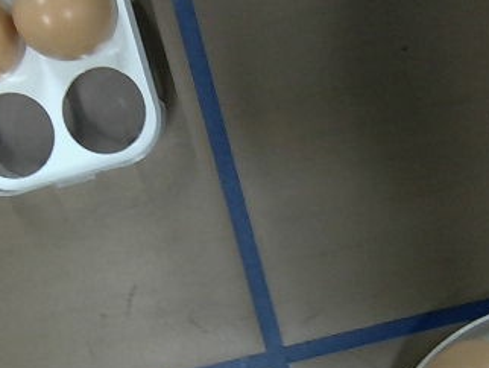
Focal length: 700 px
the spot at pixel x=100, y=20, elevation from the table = 4.8 cm
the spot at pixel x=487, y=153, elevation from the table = 0.0 cm
